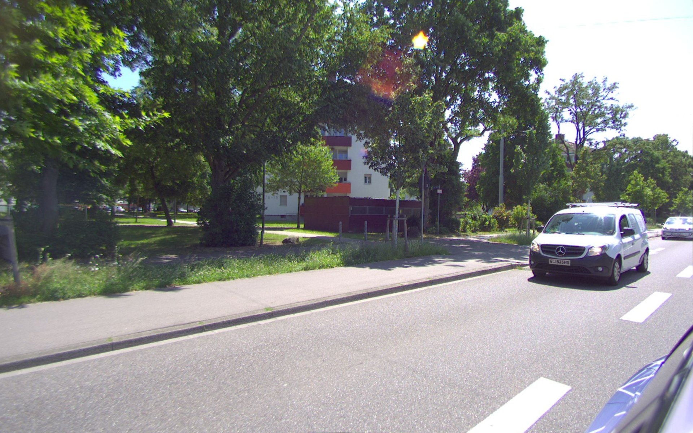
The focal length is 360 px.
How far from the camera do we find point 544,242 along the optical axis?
8.54 m

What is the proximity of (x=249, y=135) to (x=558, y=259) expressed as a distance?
10.5m

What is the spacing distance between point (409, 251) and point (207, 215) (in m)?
7.47

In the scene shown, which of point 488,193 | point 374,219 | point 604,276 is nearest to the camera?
point 604,276

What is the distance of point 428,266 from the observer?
31.5 ft

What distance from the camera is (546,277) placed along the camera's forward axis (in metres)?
8.72

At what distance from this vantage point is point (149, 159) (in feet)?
84.2

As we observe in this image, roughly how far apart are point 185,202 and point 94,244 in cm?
1942

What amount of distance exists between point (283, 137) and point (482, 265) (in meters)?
8.12

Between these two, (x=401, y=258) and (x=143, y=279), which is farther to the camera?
(x=401, y=258)

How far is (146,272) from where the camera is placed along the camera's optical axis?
7336 millimetres

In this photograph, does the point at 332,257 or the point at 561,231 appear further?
the point at 332,257

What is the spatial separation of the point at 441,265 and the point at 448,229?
1262 cm

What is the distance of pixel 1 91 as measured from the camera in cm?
539

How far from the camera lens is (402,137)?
38.7ft

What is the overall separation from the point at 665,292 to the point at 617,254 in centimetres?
105

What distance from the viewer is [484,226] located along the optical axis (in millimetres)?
24563

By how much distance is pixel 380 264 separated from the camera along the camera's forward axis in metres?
9.66

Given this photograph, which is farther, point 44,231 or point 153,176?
point 153,176

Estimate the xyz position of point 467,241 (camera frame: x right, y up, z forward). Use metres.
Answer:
(6.07, -1.35, 17.30)

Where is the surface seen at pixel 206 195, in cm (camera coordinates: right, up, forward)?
(-513, 61, 1362)

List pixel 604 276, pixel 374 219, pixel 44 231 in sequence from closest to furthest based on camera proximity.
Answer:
pixel 604 276 < pixel 44 231 < pixel 374 219

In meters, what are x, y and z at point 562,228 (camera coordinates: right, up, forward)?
(6.25, -0.45, 10.15)
